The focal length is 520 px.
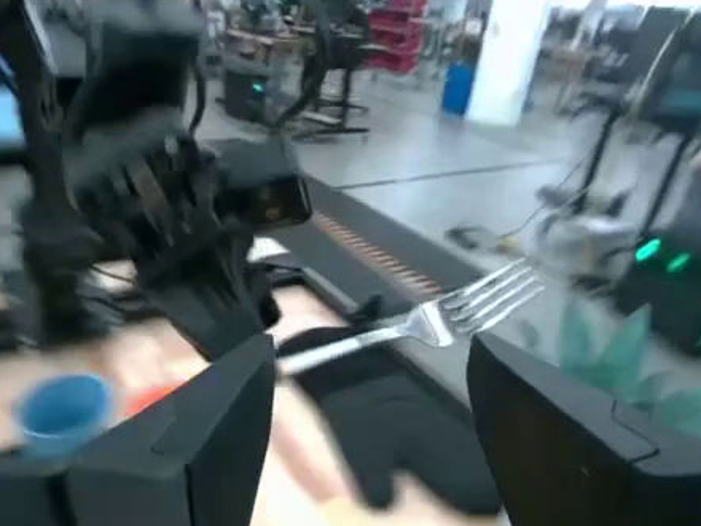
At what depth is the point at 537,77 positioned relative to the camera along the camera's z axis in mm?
5711

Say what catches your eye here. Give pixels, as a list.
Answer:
- fork (421, 325)

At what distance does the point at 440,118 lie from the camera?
654.3cm

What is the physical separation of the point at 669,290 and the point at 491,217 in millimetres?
1833

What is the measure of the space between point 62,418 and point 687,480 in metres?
0.525

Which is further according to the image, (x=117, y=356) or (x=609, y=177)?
(x=609, y=177)

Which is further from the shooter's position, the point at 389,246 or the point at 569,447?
the point at 389,246

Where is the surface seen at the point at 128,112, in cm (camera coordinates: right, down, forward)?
(-12.3, -8.3, 28.2)

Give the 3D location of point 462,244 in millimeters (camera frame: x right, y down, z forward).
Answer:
(749, -122, 3542)

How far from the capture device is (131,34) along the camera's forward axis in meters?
0.254

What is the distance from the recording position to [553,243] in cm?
373.8

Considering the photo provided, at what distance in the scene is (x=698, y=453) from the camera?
2.46 inches

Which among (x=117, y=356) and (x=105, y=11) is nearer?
(x=105, y=11)

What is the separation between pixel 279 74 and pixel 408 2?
5.037ft

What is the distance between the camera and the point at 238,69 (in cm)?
536.6

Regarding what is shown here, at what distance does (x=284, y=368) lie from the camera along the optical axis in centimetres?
68.1

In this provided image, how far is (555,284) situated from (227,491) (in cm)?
328.3

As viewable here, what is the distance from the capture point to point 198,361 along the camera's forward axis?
0.692m
